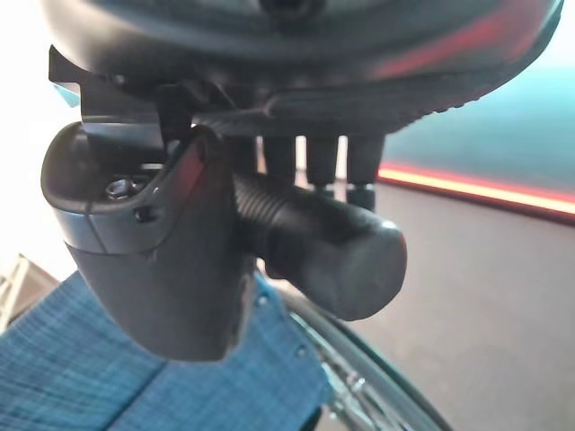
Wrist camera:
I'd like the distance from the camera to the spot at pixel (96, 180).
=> 2.3 inches
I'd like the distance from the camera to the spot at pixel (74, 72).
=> 2.2 inches
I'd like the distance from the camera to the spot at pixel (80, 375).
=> 6.2 inches
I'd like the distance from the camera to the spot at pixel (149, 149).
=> 2.3 inches
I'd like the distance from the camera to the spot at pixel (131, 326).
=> 2.7 inches
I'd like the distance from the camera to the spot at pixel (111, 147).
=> 2.3 inches
